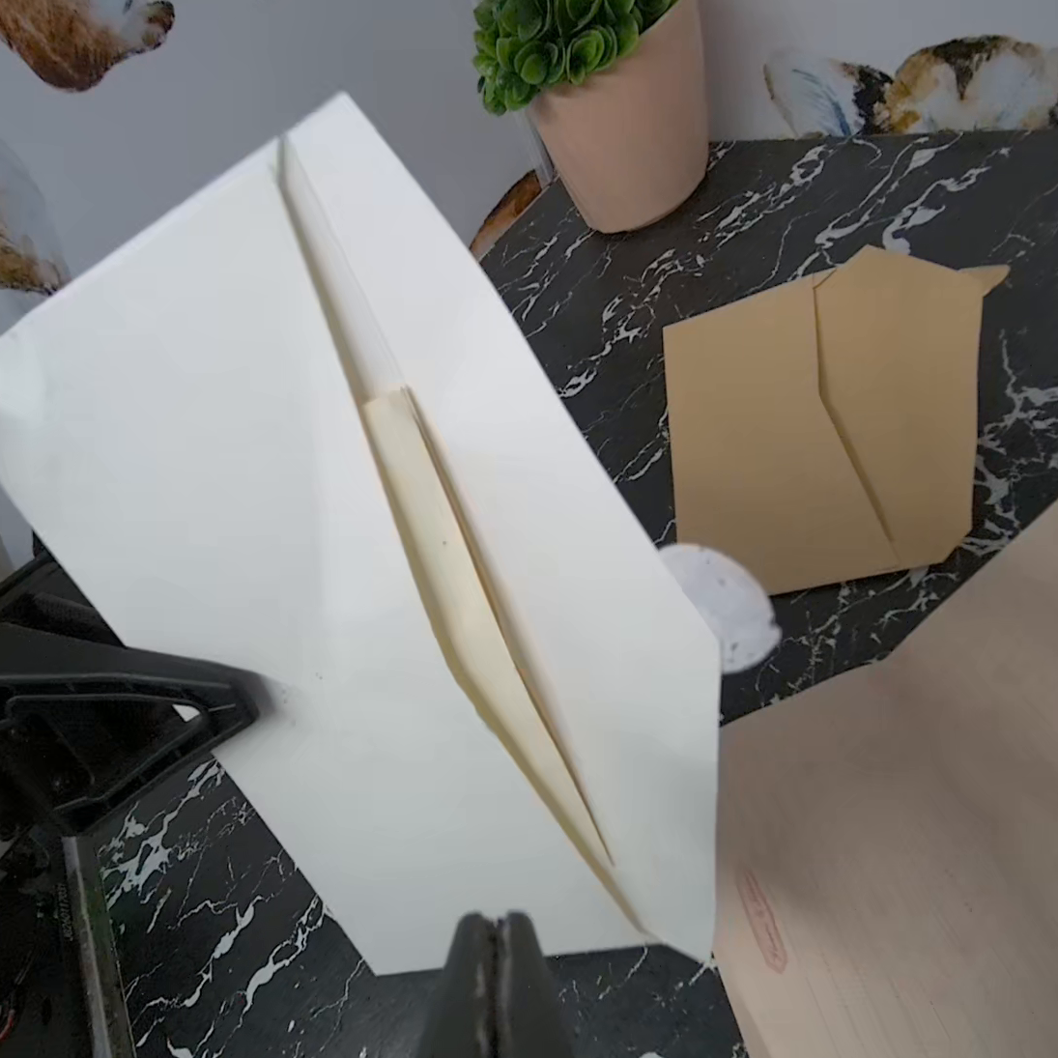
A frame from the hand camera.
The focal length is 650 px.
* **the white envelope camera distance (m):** 0.141
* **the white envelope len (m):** 0.209
